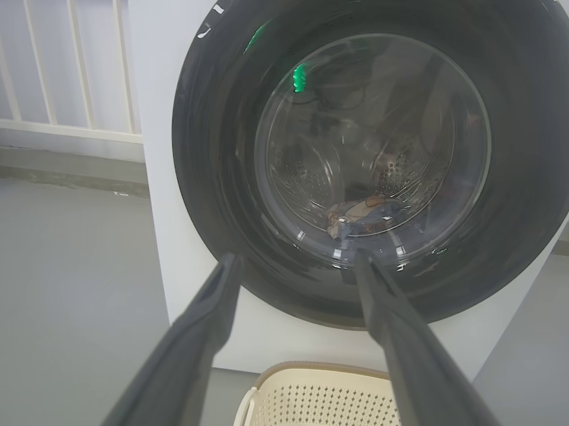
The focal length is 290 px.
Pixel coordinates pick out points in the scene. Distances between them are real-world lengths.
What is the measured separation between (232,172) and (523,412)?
0.75m

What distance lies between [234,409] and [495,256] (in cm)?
51.5

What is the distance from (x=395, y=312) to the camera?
7.2cm

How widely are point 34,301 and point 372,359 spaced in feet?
2.71

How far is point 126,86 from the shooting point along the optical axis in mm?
1174

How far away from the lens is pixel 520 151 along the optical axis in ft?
1.01

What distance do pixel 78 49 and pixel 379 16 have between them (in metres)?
1.26

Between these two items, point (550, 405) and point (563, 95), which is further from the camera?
point (550, 405)

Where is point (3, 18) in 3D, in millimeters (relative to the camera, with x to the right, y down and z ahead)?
(-1044, -730, 1112)

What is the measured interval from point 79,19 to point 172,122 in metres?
1.10

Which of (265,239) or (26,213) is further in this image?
(26,213)

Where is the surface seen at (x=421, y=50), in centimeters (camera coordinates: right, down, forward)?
(14.6, -17.4, 30.2)

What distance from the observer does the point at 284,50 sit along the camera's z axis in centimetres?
31.9

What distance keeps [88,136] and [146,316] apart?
952 millimetres

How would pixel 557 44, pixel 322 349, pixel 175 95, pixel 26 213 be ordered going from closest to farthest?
pixel 557 44 < pixel 175 95 < pixel 322 349 < pixel 26 213

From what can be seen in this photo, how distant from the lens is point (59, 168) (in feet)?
4.35

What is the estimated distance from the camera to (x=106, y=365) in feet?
1.95

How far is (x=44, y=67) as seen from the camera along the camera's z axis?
118.3 centimetres

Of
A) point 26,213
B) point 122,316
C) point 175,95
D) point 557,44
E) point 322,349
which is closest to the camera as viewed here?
point 557,44

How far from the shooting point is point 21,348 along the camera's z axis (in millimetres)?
615

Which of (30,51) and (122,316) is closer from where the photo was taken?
(122,316)

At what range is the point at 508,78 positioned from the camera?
0.28m

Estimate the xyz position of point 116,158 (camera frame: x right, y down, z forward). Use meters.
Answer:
(-0.792, -0.255, 1.437)
